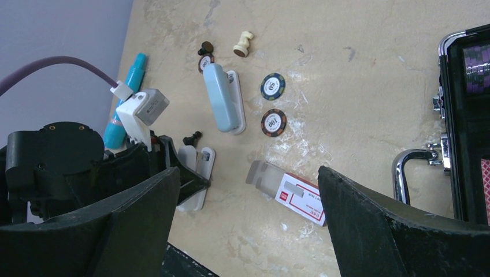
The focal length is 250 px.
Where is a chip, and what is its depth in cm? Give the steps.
Pixel: (273, 123)
Edges: (269, 136), (278, 109)
Size in pixels = sqrt((278 - 269)^2 + (136 - 109)^2) = 28 px
True size: about 3.9 cm
Depth = focal length * true size / size in pixels = 250 * 3.9 / 28 = 34.8 cm
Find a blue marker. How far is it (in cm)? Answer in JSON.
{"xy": [114, 134], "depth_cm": 57.8}
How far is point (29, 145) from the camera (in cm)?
20.7
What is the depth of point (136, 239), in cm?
9.6
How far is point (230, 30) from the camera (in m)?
0.431
